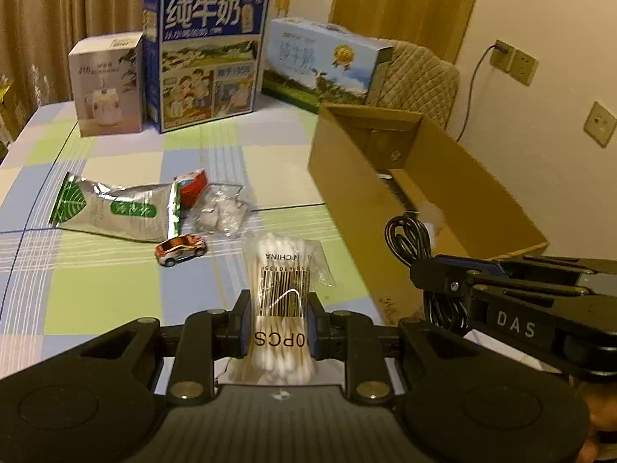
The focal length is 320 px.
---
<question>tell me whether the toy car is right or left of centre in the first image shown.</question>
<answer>left</answer>
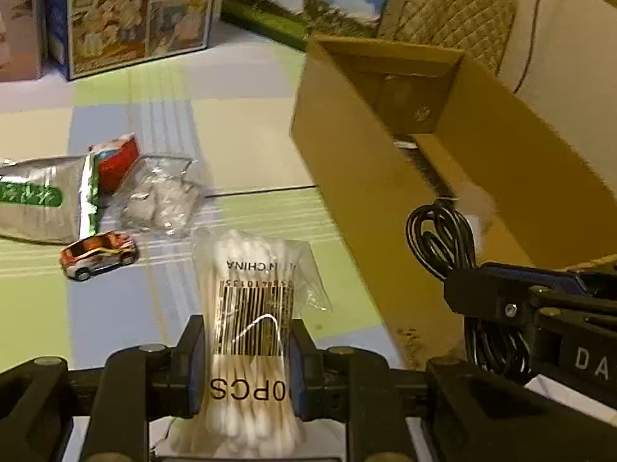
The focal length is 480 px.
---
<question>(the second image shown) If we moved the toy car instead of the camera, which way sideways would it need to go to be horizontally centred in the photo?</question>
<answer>right</answer>
